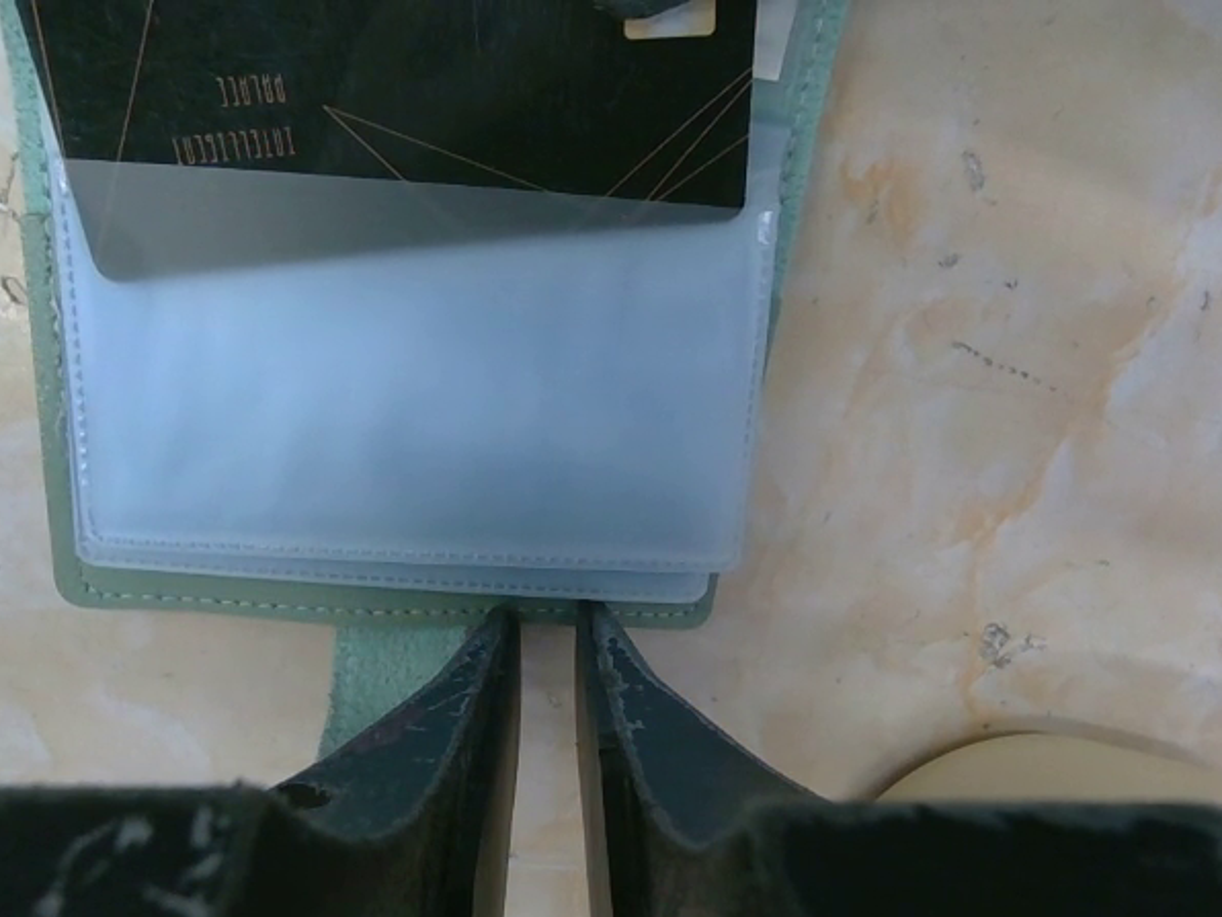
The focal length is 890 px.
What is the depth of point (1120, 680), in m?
0.17
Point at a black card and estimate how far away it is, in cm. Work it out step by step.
Pixel: (489, 93)
Edge pixels: (50, 104), (749, 104)
Apparent size = 749 - 50 = 699 px
True size ≈ 8.6 cm
Depth = focal length × true size / apparent size = 890 × 8.6 / 699 = 10.9 cm
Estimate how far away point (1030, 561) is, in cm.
16.0
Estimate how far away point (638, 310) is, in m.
0.12
